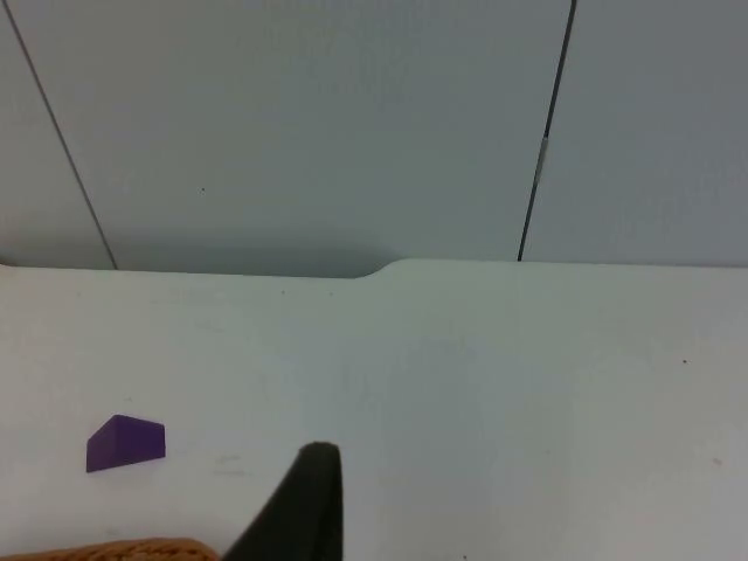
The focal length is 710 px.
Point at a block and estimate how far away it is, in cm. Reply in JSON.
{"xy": [127, 443], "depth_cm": 54.7}
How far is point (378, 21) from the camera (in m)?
0.506
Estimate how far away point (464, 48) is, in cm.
51.6
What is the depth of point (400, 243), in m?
0.681
